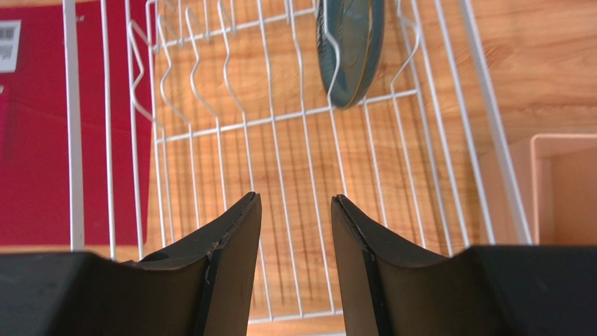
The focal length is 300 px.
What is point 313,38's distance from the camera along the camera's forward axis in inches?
13.06

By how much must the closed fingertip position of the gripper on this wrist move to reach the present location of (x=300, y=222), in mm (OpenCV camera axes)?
(6, 40, 159)

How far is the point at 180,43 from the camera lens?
1.178ft

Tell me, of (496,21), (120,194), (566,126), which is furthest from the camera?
(120,194)

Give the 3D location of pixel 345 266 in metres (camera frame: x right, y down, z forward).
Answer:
(0.019, 0.038, 0.114)

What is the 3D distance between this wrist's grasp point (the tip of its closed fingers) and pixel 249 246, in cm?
3.3

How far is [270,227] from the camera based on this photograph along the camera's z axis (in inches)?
12.32

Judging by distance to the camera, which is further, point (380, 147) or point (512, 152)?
point (380, 147)

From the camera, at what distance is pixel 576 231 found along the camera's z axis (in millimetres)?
246

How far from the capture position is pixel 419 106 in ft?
0.993

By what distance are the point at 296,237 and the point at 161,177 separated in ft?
0.553

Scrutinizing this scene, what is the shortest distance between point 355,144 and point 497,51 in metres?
0.169

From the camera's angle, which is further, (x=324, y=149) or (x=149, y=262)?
(x=324, y=149)

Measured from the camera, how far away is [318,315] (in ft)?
0.964

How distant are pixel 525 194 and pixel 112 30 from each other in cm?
47.1

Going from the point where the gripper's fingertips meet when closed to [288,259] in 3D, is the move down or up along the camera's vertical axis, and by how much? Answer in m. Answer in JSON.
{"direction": "down", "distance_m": 0.077}

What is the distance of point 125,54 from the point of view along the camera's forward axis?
370 mm

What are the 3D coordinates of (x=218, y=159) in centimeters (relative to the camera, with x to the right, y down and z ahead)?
(-8.4, -0.8, 33.3)

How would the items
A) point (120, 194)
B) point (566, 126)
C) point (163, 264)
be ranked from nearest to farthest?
point (163, 264) < point (566, 126) < point (120, 194)

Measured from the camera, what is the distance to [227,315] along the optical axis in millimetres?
91

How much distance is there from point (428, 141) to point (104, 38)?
0.404m

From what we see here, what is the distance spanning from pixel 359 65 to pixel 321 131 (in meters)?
0.103

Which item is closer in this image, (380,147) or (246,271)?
(246,271)

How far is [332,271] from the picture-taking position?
0.974 ft

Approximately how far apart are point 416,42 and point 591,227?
0.219m

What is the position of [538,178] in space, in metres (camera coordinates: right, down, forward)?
(0.226, 0.011, 0.275)

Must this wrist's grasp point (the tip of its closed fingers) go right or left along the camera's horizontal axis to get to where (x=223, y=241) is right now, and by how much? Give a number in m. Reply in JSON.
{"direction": "left", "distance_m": 0.021}
